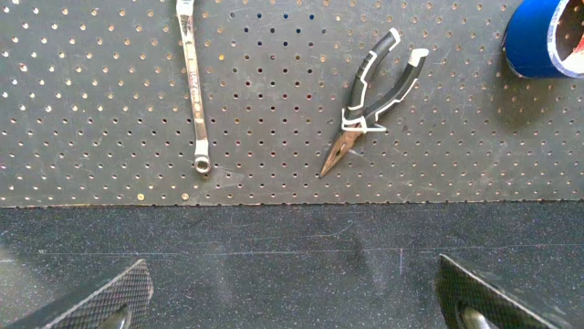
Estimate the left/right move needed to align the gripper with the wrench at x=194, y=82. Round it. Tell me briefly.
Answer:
My estimate is 11 cm to the left.
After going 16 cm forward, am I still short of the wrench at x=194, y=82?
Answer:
Yes.
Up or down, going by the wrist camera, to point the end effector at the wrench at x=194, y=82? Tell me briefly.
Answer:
Move up in the image.
